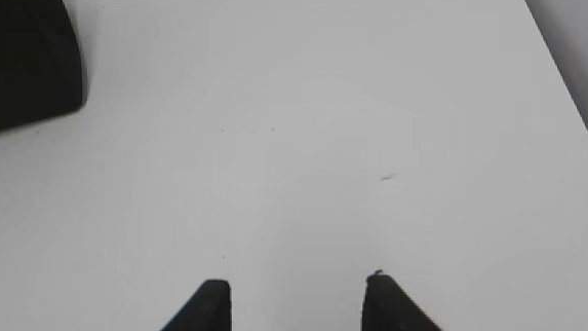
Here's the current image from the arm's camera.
Q: Please say distance from gripper finger tip until the bag at column 18, row 48. Reply in plain English.
A: Around 338 mm to the bag at column 18, row 48.
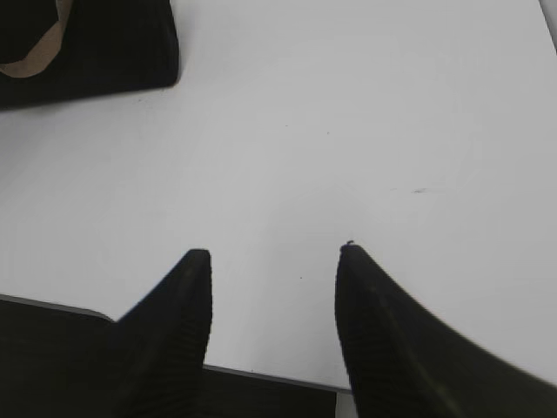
Q: Please say distance from gripper finger tip until the bag at column 97, row 44. Reply in plain English.
A: Around 332 mm to the bag at column 97, row 44.
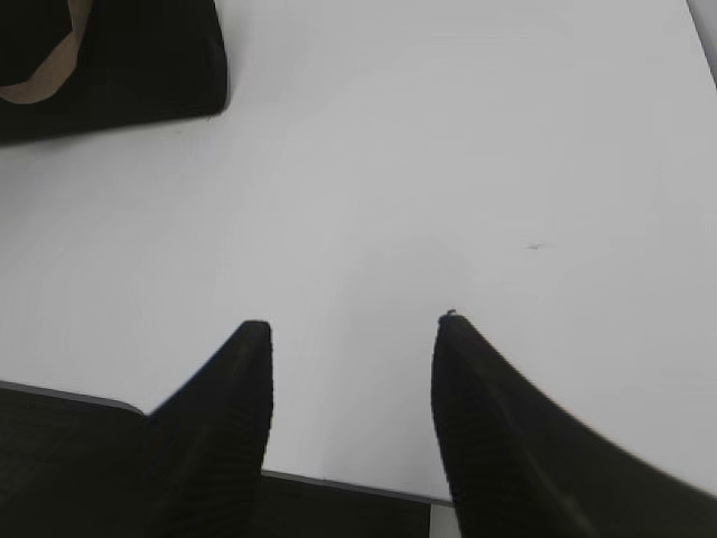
Q: Please say distance from gripper finger tip until the bag at column 111, row 56. Reply in plain English.
A: Around 334 mm to the bag at column 111, row 56.
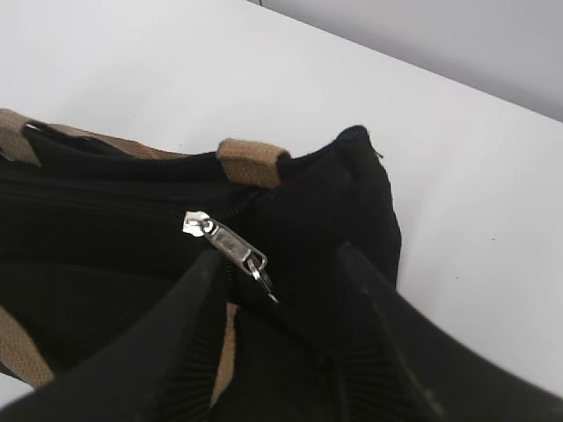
Q: Please say distance from gripper finger tip until the zipper at column 133, row 212. Reply in plain English.
A: Around 63 mm to the zipper at column 133, row 212.
